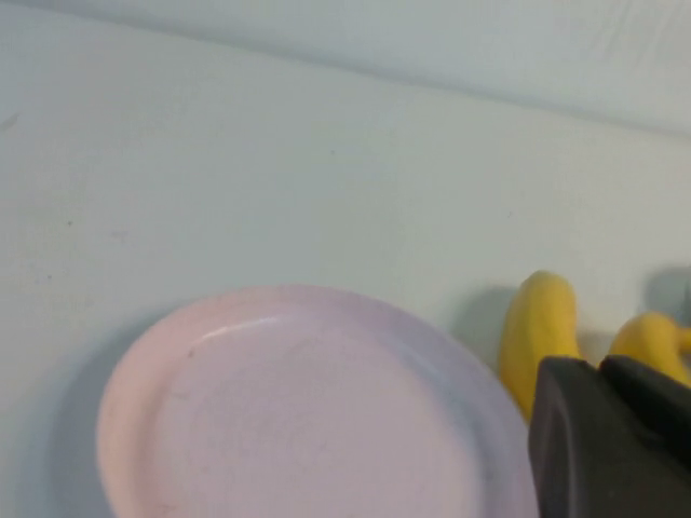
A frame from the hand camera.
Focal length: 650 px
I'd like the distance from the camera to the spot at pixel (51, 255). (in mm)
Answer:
It's 354 mm away.
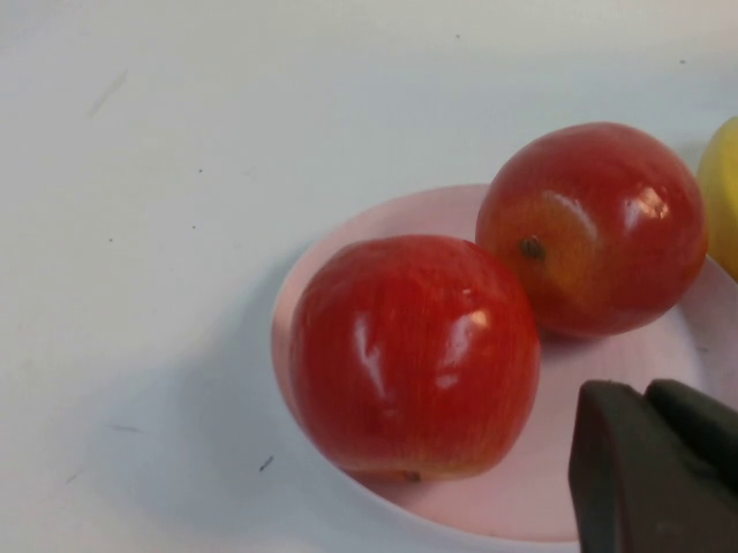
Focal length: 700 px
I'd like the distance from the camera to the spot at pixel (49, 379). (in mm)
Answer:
It's 283 mm away.
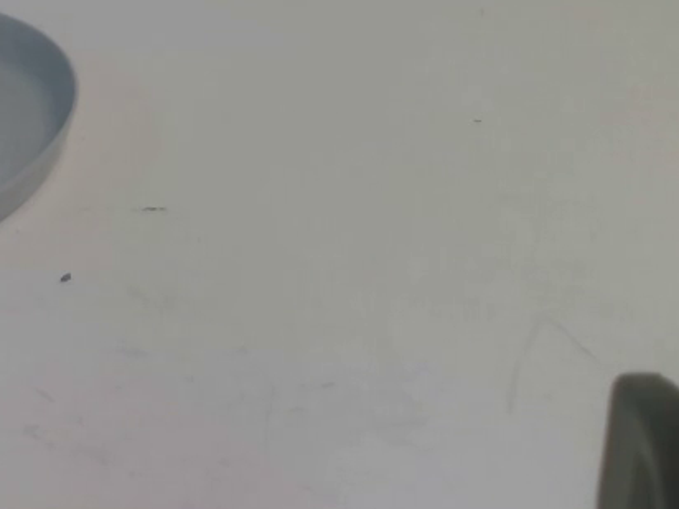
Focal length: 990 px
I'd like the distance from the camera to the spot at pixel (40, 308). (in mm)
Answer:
It's 303 mm away.
